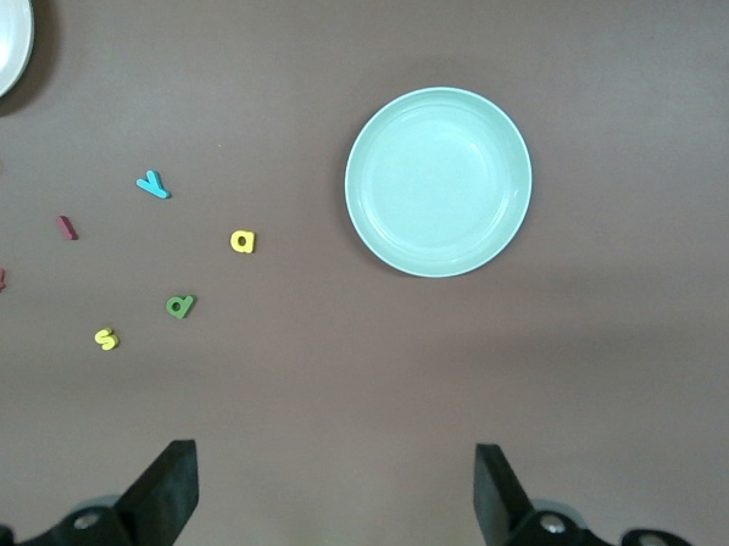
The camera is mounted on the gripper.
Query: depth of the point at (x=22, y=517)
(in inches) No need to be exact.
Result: around 25 in
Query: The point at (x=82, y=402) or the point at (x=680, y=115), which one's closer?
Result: the point at (x=680, y=115)
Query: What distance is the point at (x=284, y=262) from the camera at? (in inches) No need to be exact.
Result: around 22 in
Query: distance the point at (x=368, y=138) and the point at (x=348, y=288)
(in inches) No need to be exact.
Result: around 7 in
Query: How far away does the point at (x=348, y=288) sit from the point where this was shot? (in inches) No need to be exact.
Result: around 22 in
